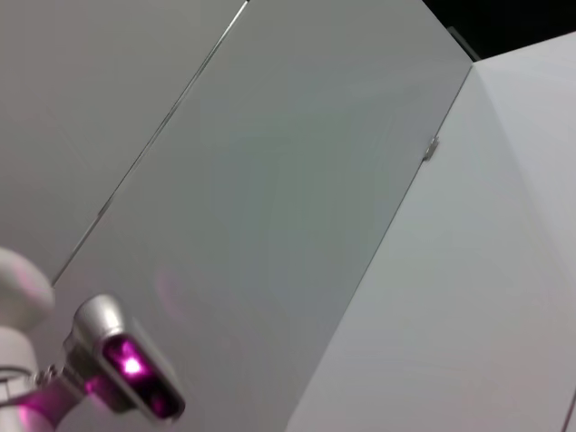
Estimate how far from the lens the point at column 77, row 295 is. Roughly is fine. Reply in plain English. The point at column 77, row 295 is at a depth of 67 centimetres.
What's the z-distance of the point at column 188, row 335 from the camera? Roughly is fine. Reply in plain English. From where the picture was taken, the point at column 188, row 335 is about 75 centimetres away.
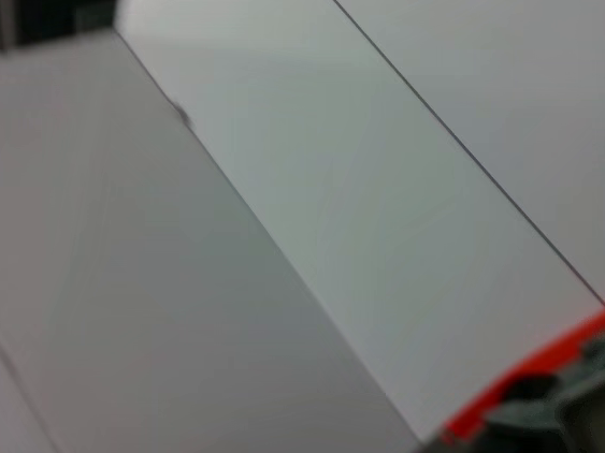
Estimate how far from the lens the point at column 258, row 30 is. Roughly is fine. Reply in plain English. The point at column 258, row 30 is at a depth of 85 centimetres.
What's the z-distance of the point at column 215, row 147 from the camera? Roughly is fine. Reply in plain English. From where the picture was taken, the point at column 215, row 147 is about 103 centimetres away.
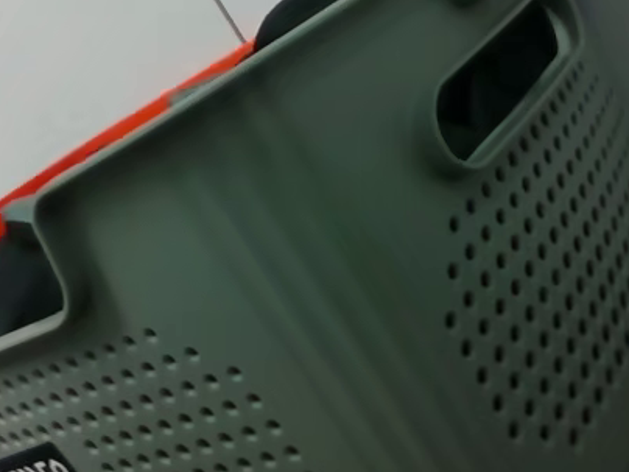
Estimate how far from the lens the point at column 558, row 343 is. Roughly is fine. Reply in plain English. The point at column 558, row 343 is at a depth of 31 centimetres.
What's the z-distance of the point at column 470, row 13 from the camera? Roughly is fine. Reply in plain English. From where the picture was taken, the point at column 470, row 13 is about 30 centimetres away.
